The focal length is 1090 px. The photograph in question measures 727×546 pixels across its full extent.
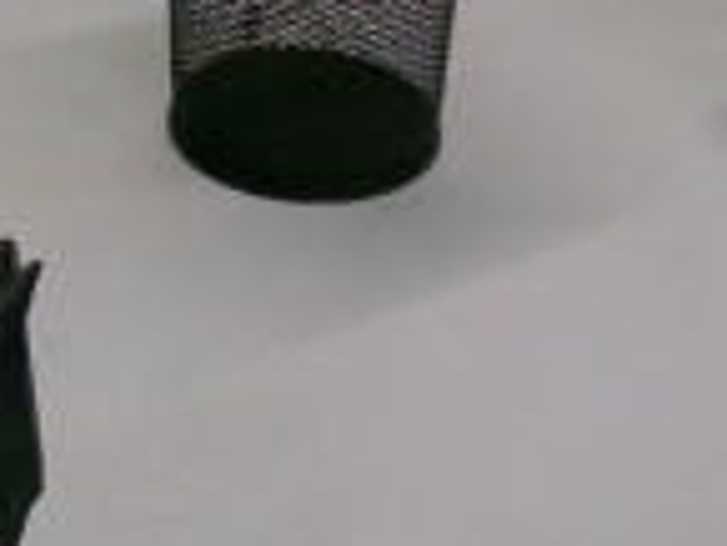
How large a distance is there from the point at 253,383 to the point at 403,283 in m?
0.055

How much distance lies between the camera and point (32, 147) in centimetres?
32.2

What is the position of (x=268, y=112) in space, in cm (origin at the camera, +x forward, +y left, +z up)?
(29.7, 2.5, 4.3)

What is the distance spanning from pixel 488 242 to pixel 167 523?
12.7 centimetres

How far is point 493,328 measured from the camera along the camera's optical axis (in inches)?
10.85

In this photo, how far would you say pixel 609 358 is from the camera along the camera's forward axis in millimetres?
270

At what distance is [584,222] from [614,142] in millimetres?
51

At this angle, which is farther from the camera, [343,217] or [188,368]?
[343,217]

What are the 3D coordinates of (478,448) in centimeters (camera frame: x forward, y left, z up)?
(24.2, -2.6, -3.9)

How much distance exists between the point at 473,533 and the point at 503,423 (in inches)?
1.33

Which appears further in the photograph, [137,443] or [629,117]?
[629,117]

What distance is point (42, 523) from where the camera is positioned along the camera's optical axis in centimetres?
21.6

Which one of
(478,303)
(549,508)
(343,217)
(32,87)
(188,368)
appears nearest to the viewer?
(549,508)

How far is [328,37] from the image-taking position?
282mm

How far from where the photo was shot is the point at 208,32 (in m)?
0.292

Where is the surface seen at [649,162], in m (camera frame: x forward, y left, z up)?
(0.347, -0.093, 0.036)

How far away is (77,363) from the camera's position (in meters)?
0.253

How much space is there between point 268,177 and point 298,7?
0.052m

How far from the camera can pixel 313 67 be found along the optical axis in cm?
28.7

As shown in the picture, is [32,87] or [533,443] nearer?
[533,443]

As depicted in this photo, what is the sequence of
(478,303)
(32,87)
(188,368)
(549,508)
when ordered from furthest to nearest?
(32,87)
(478,303)
(188,368)
(549,508)

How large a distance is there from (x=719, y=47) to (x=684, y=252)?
0.483 ft

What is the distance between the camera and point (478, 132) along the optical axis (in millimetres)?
352
